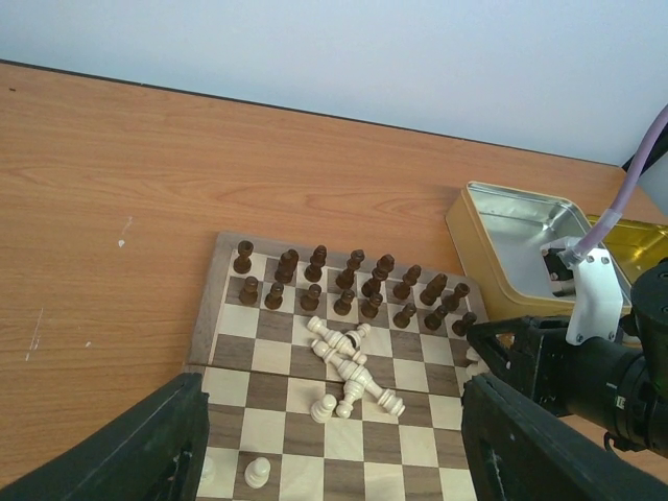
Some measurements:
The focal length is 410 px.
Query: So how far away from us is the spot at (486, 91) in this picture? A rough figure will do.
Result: I'd estimate 69 centimeters.
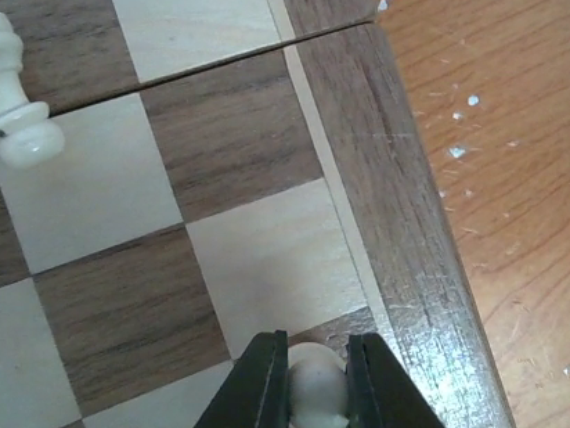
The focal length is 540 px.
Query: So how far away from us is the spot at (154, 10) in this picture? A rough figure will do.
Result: I'd estimate 11 centimeters.
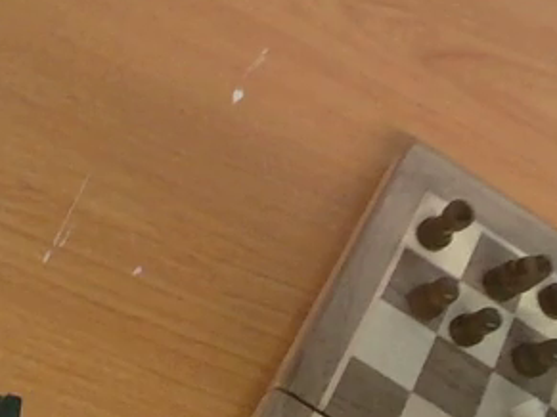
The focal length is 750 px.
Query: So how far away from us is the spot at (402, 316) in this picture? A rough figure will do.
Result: I'd estimate 34 centimeters.
